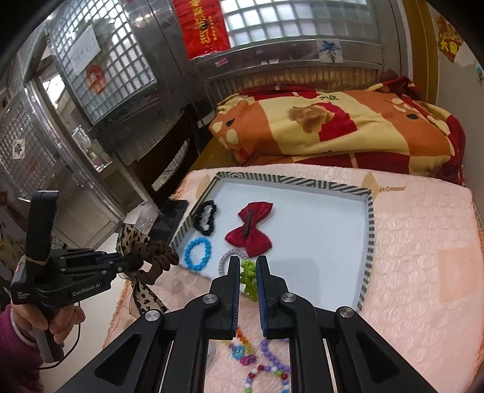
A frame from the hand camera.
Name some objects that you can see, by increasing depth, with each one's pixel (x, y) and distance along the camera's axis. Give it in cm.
- colorful beaded bracelet: [281, 371], 17.9 cm
- orange patterned blanket: [385, 126], 25.9 cm
- white tray: [321, 233], 29.3 cm
- red bow hair clip: [256, 243], 30.5 cm
- blue beaded bracelet: [203, 264], 31.5 cm
- black smartphone: [164, 228], 39.7 cm
- dark wooden chair: [156, 162], 49.7 cm

